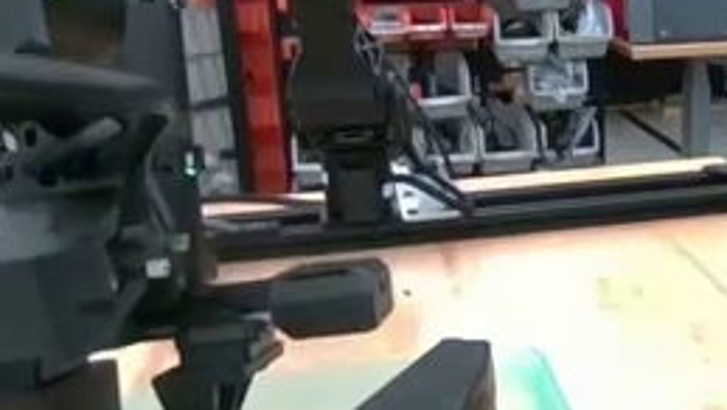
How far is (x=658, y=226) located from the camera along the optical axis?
0.707 m

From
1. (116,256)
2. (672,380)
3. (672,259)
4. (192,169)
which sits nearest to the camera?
(116,256)

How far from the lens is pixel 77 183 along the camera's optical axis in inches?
11.26

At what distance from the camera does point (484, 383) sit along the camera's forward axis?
3.47 inches

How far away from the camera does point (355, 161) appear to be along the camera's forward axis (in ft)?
2.421

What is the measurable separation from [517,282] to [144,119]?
0.394 metres

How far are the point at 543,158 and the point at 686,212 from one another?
1.522 meters

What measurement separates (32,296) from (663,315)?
1.337 feet

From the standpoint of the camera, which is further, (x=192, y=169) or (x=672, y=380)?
(x=672, y=380)

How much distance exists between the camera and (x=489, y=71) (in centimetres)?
233.5

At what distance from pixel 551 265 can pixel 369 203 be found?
16.4 centimetres

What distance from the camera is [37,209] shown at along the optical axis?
0.923ft

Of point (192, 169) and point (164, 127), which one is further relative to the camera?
point (192, 169)

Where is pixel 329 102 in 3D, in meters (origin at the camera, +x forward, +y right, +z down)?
(0.699, -0.021, -0.077)

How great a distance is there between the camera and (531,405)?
0.392 meters

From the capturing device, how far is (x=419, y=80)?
7.709 ft

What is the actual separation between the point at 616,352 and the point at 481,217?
23.4cm

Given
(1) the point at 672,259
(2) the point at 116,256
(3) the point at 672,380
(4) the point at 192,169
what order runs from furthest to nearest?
1. (1) the point at 672,259
2. (3) the point at 672,380
3. (4) the point at 192,169
4. (2) the point at 116,256

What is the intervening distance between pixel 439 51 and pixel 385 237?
1624 mm

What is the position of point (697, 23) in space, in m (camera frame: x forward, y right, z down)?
(2.112, 0.818, -0.445)

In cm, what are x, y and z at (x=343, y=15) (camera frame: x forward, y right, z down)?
(65.0, -1.0, -13.3)

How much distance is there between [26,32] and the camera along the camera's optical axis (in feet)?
0.793
